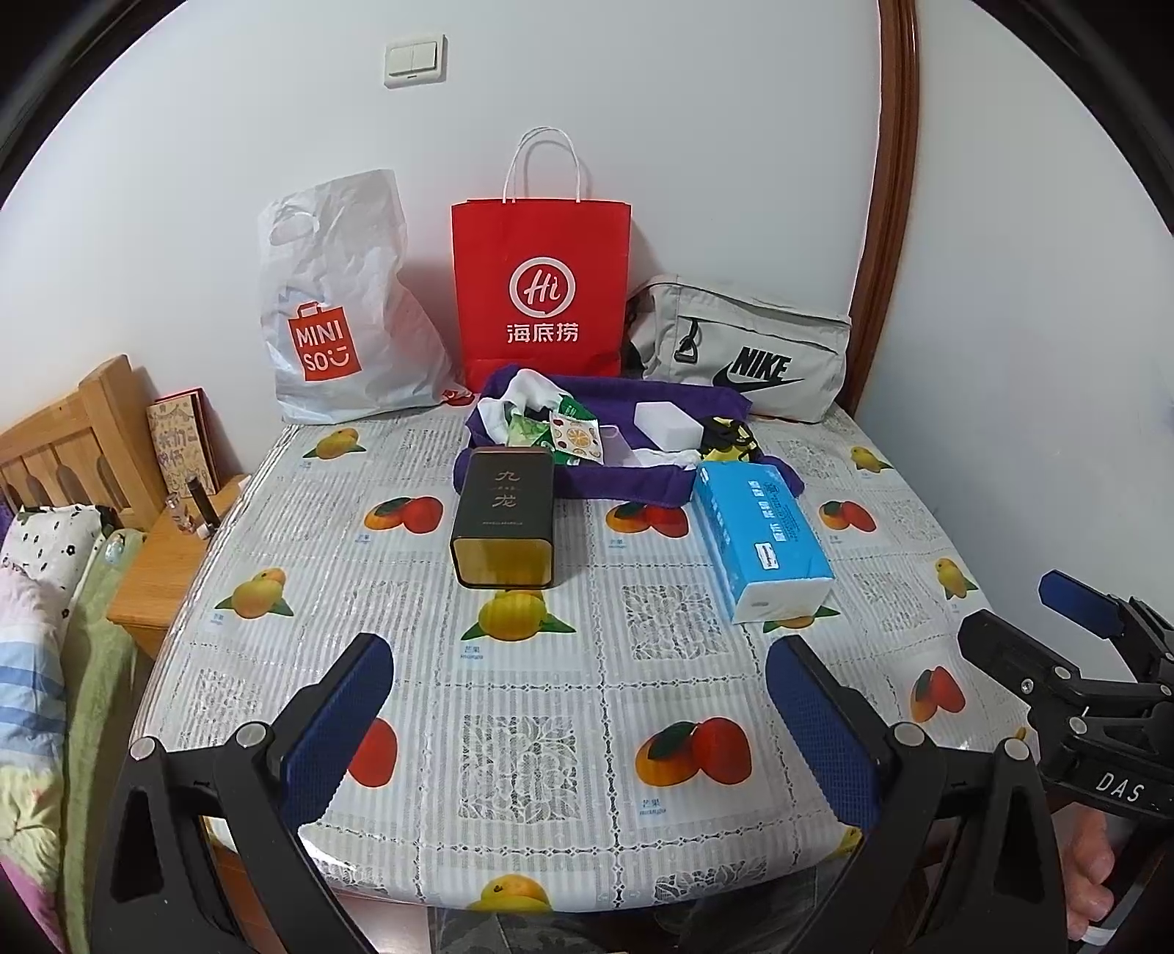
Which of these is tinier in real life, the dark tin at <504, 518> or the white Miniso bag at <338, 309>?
the dark tin
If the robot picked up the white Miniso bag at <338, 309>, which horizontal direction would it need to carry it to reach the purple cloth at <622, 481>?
right
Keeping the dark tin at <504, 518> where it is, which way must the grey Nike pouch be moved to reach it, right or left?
left
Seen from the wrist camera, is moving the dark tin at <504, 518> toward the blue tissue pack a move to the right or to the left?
right
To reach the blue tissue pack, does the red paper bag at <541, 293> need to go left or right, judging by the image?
right
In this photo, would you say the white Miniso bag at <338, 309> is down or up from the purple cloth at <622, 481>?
up
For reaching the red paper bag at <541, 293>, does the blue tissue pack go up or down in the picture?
up
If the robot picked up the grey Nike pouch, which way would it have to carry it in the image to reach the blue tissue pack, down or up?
down
